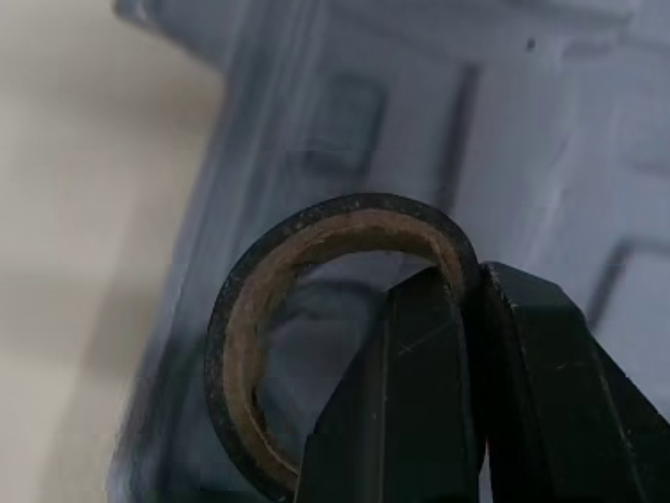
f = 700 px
closer to camera (the tape roll located at (337, 218) vs the spot at (84, 386)) = The tape roll located at (337, 218)
depth of the spot at (303, 107) = 12.9 cm
lens-to-spot at (594, 142) distance = 12.7 cm
distance from the spot at (594, 142) to the tape roll located at (337, 218) = 5.9 cm
depth of the spot at (560, 259) = 12.0 cm
estimated depth of the spot at (80, 263) = 13.1 cm
